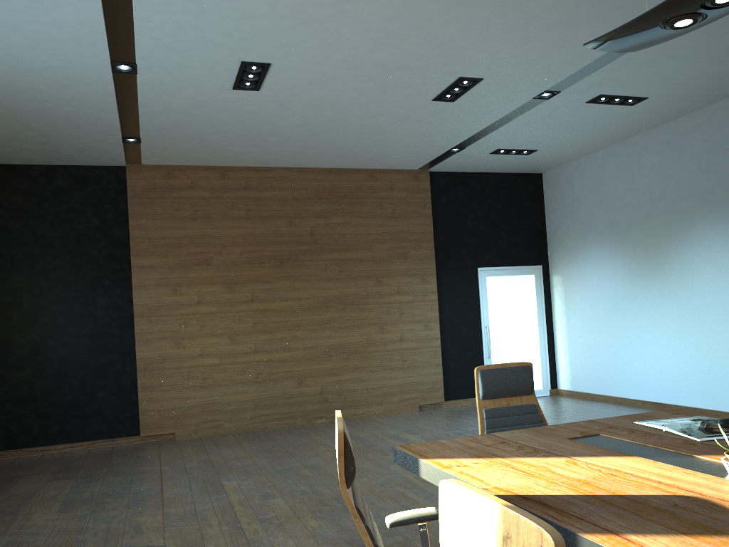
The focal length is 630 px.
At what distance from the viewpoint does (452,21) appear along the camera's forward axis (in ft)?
16.1

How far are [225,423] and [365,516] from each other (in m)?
6.91

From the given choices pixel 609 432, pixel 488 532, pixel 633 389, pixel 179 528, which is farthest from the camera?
pixel 633 389

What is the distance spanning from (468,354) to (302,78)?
218 inches

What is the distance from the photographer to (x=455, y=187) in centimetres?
1007

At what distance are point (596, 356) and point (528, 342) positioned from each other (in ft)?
3.90

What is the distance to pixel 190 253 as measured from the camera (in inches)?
339

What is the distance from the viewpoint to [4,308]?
26.1ft

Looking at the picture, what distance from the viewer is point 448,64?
573 cm

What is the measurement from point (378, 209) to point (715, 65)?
4729 millimetres

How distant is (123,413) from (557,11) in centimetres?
691

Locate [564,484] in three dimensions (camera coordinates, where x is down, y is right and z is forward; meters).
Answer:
(0.67, 0.73, 2.32)

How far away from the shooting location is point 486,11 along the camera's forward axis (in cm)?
477

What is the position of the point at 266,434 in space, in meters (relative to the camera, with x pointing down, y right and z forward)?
(1.76, -1.30, 8.41)

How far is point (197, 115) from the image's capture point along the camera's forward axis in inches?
263

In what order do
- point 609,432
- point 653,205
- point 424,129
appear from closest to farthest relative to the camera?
point 609,432, point 424,129, point 653,205

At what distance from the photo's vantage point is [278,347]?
8935 millimetres

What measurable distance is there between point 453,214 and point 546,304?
222cm

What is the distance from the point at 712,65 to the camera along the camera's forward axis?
6.18 m

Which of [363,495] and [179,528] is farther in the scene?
[363,495]

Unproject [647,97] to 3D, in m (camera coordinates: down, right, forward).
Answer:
(-2.28, 3.14, 7.00)

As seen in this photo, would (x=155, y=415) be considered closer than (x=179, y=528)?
No
